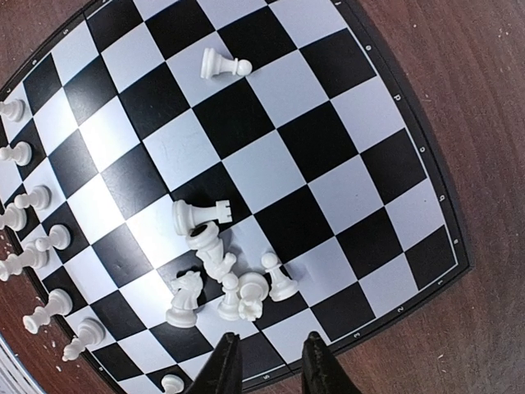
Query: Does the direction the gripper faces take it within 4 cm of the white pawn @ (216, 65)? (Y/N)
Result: N
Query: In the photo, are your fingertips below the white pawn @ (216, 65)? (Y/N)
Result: Y.
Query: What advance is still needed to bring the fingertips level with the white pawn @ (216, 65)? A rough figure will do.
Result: Something like 0.07 m.
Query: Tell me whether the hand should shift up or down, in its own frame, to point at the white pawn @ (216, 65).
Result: The gripper should go up.
